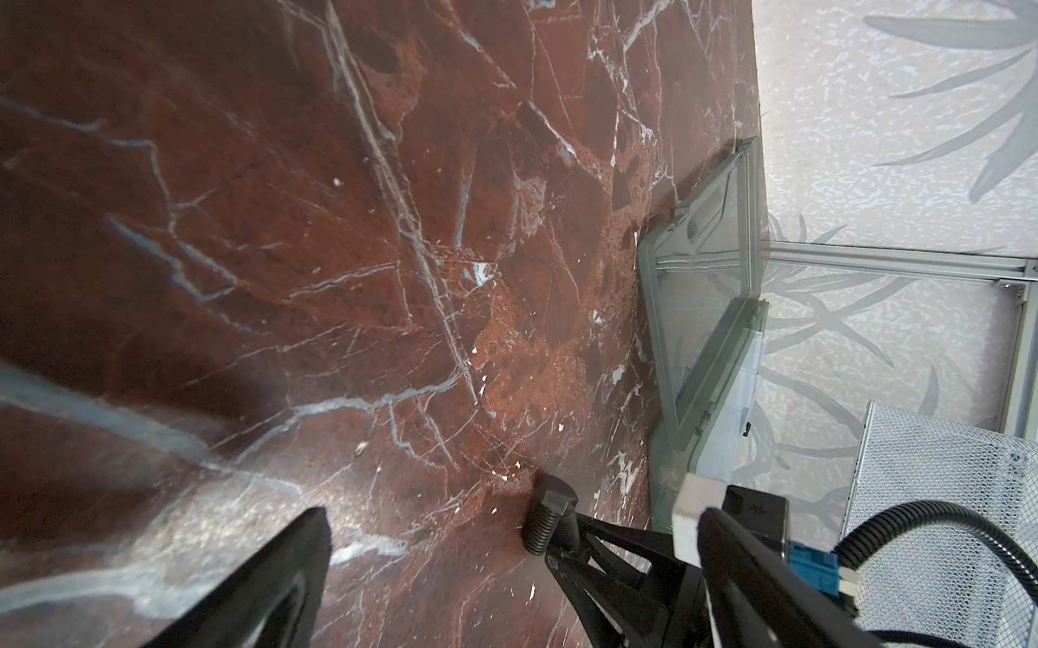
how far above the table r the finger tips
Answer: Approximately 6.7 cm.
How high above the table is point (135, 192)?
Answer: Approximately 0.0 cm.
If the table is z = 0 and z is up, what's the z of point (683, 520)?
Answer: Approximately 8.4 cm.
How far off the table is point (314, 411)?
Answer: Approximately 0.0 cm.
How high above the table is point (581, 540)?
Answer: Approximately 1.8 cm.
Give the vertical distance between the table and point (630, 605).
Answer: Approximately 6.5 cm.
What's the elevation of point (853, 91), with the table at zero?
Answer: Approximately 8.8 cm.
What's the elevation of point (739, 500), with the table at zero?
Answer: Approximately 10.3 cm.
